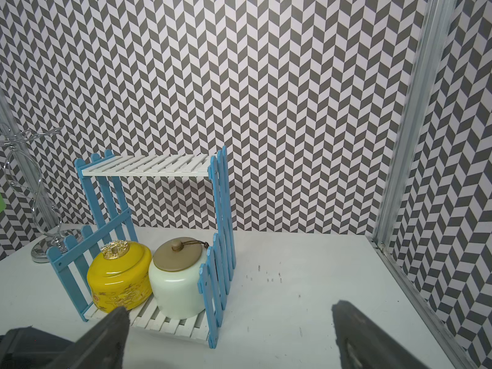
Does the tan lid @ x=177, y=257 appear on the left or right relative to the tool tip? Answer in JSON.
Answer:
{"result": "left"}
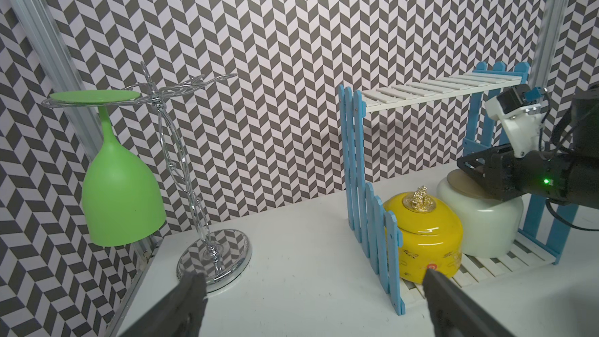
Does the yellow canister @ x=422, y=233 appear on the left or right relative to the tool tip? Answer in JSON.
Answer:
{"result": "right"}
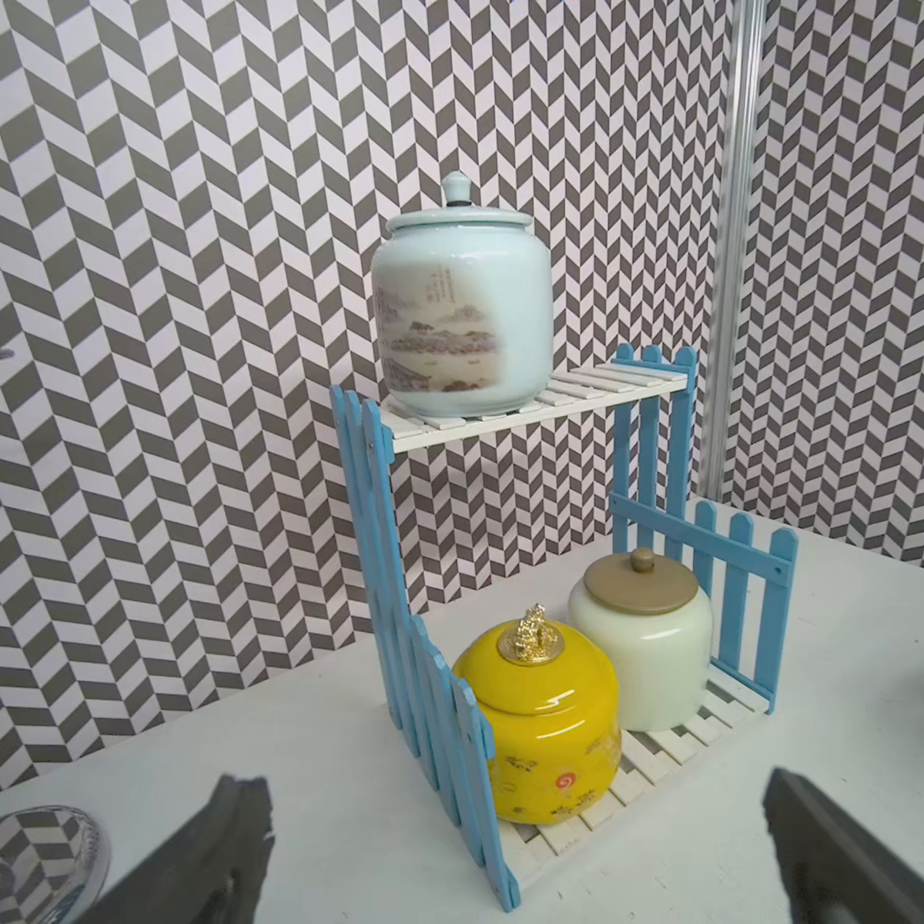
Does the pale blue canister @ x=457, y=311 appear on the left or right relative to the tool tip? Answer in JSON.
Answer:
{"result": "left"}
